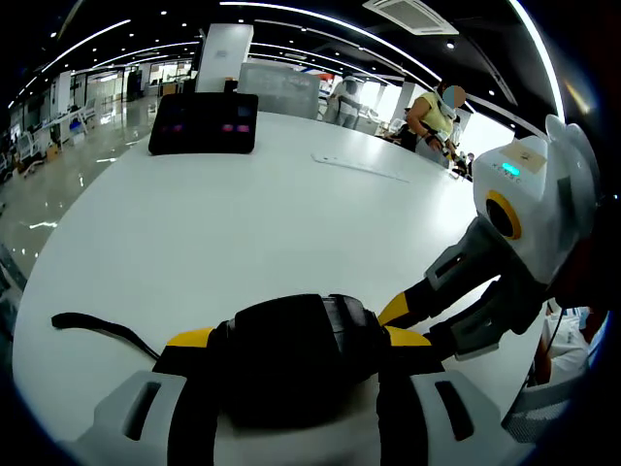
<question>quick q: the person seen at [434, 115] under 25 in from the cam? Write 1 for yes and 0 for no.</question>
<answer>0</answer>
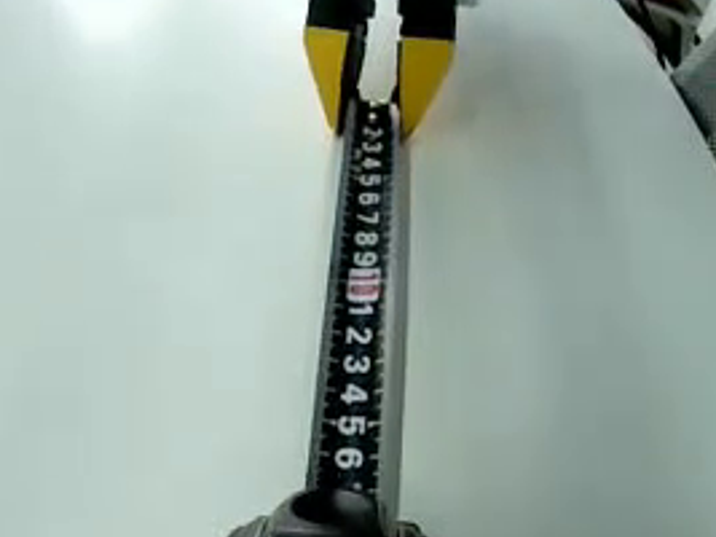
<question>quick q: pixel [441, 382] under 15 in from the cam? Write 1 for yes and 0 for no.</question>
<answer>1</answer>
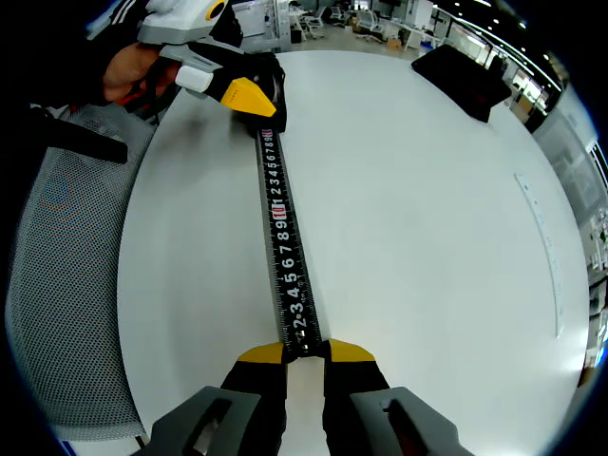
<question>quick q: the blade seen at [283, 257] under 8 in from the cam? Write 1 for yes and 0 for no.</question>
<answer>1</answer>
